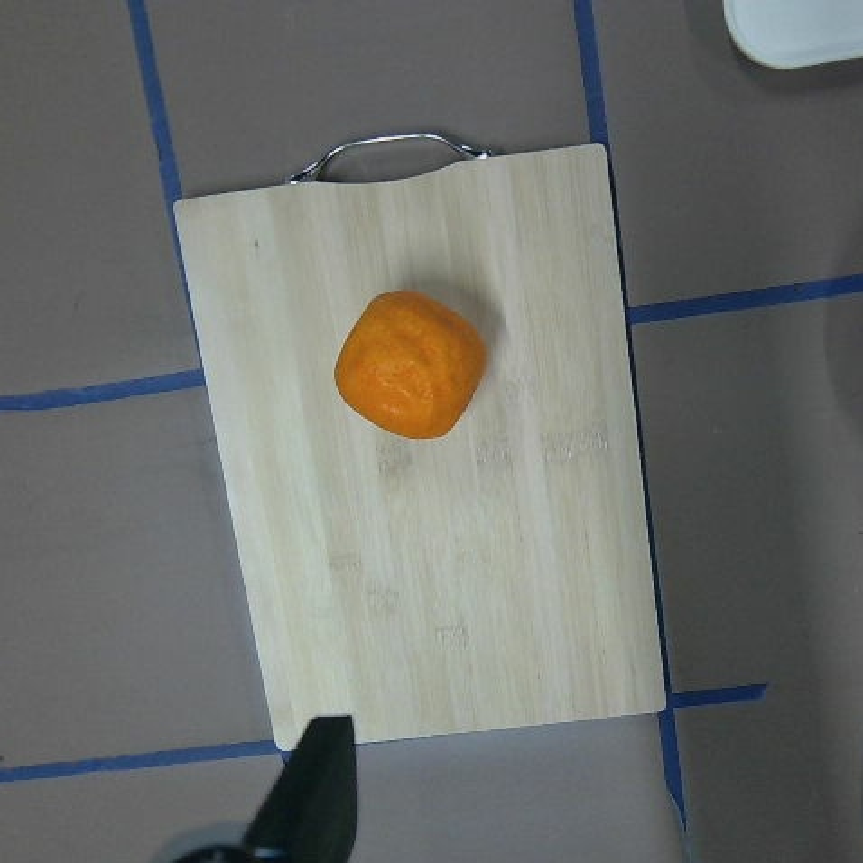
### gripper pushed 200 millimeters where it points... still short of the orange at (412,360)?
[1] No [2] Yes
[2]

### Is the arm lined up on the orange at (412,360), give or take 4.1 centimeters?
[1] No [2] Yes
[1]

